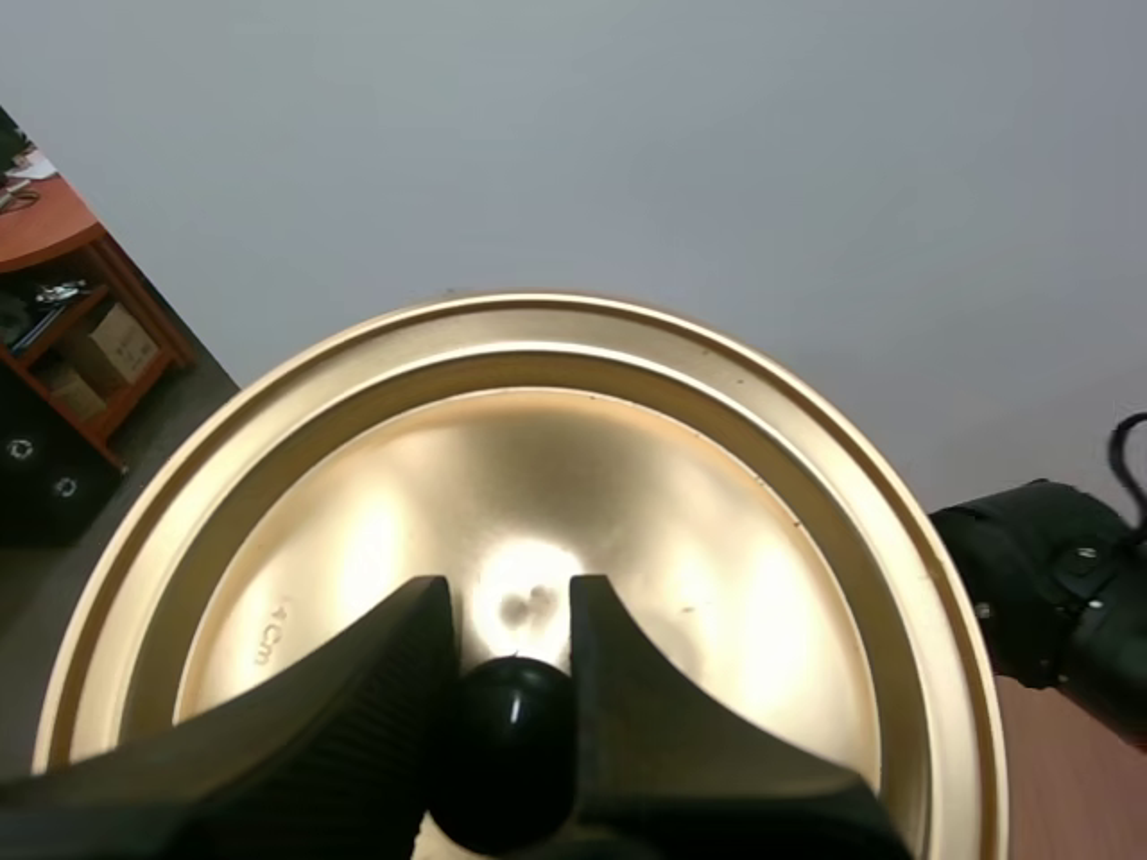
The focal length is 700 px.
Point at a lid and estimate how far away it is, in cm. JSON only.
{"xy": [499, 443], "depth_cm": 15.2}
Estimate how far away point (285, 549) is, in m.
0.145
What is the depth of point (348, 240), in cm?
44.4
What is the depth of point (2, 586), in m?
1.988
